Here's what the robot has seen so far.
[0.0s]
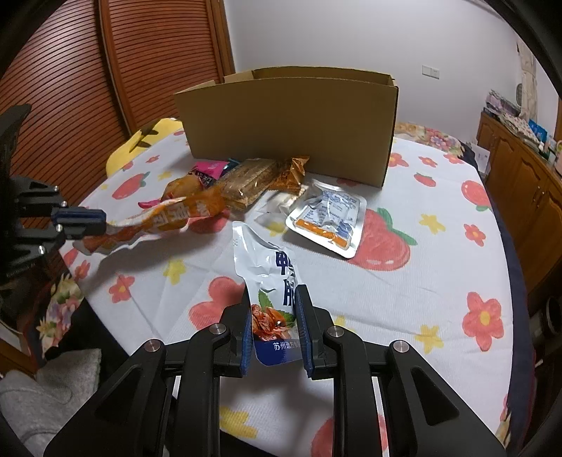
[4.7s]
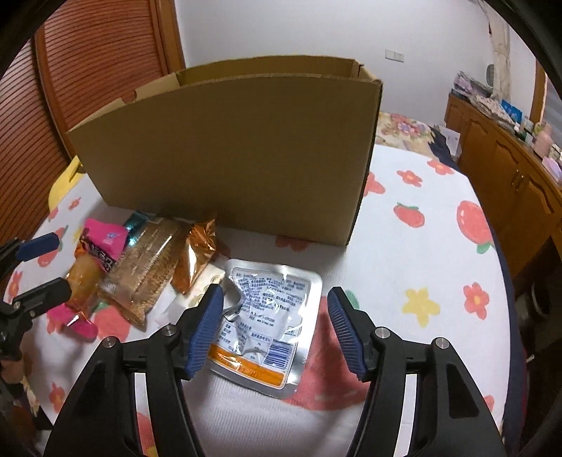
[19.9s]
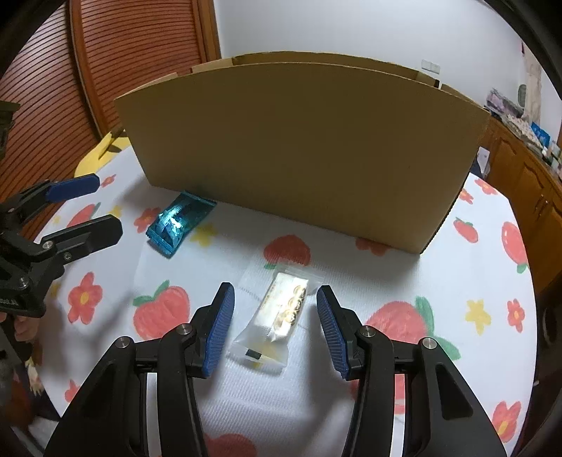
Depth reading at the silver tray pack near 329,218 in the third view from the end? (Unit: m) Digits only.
0.191
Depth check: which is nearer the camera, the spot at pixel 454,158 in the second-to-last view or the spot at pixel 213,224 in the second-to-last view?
spot at pixel 213,224 in the second-to-last view
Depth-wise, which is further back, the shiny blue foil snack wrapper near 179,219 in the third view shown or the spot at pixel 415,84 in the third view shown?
shiny blue foil snack wrapper near 179,219 in the third view shown
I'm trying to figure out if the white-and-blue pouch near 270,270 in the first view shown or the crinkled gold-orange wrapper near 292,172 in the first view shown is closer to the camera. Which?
white-and-blue pouch
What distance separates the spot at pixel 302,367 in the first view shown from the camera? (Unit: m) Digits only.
0.117
